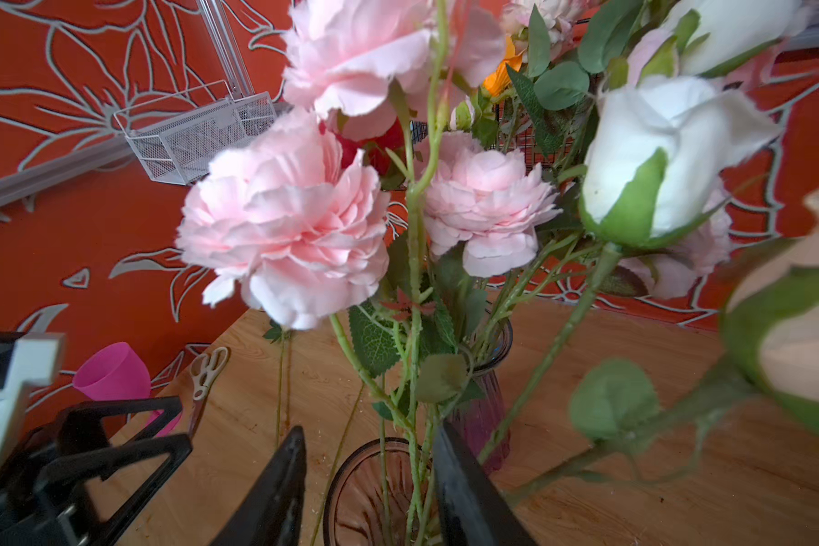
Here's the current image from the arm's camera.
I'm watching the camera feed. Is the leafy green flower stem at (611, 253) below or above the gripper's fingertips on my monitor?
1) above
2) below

1

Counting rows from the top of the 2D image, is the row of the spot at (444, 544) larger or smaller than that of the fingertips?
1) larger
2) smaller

1

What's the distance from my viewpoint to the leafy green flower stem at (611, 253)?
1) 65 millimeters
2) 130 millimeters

2

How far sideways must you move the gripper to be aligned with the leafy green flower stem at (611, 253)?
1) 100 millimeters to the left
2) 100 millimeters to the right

2

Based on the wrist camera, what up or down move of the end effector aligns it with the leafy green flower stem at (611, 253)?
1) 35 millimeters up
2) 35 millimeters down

1

